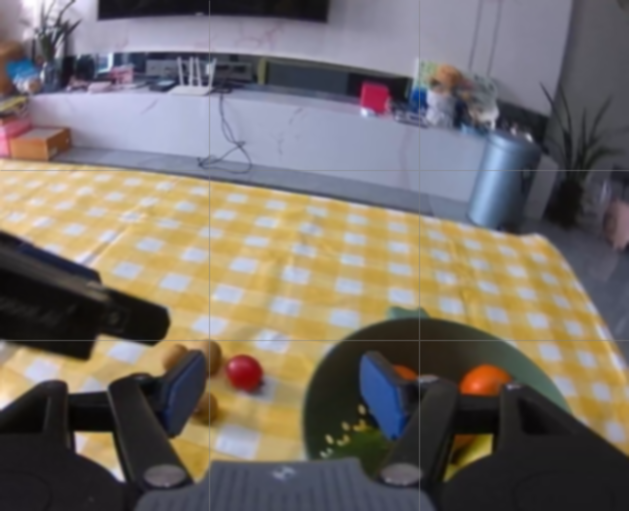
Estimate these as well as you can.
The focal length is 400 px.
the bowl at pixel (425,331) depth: 1.0 feet.
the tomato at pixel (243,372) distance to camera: 1.0 feet.
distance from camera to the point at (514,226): 5.2 feet.
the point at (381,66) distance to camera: 5.8 feet.
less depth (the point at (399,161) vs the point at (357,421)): The point at (357,421).
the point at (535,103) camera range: 5.7 feet.
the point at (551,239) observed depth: 5.4 feet.
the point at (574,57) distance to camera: 5.2 feet.
